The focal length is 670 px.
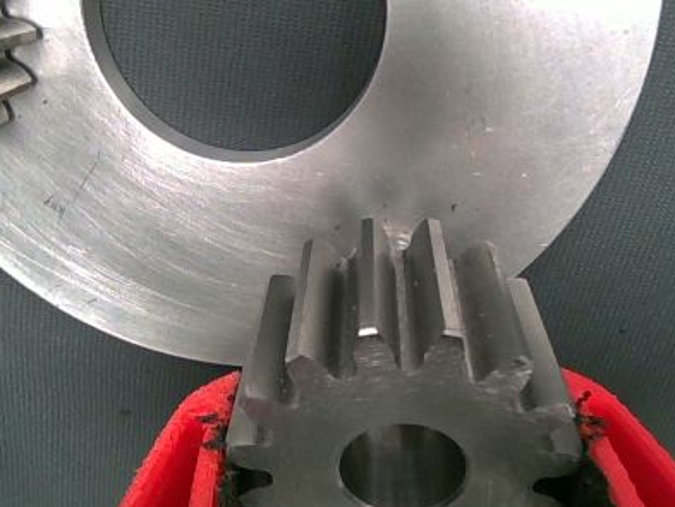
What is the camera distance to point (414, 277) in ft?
0.277

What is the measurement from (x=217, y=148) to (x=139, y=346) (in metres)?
0.046

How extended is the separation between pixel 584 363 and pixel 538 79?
0.202 ft

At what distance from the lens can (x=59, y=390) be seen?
14.7cm

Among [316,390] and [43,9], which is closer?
[316,390]

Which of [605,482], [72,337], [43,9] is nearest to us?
[605,482]

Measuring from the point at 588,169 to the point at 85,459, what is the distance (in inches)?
5.00

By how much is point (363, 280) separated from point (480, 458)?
0.081 feet

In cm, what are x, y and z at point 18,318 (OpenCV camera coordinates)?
(-6.8, 1.4, 14.1)

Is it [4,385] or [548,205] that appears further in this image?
[4,385]

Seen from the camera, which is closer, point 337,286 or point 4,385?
point 337,286

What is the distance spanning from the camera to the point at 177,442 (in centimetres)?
7.6

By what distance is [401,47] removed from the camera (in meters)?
0.110

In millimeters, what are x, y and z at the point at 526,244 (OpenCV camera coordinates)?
(35, -2, 123)

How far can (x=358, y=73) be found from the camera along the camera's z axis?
4.57 inches

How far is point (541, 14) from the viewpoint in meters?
0.106

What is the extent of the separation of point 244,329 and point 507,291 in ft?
0.216

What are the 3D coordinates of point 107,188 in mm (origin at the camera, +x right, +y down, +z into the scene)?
(-43, -12, 123)

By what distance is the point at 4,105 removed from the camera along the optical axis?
115 millimetres

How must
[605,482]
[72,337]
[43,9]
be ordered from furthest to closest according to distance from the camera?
[72,337] > [43,9] > [605,482]

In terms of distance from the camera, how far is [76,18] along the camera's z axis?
11.1 centimetres

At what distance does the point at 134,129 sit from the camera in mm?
119

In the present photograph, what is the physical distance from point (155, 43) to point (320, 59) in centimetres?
2.9
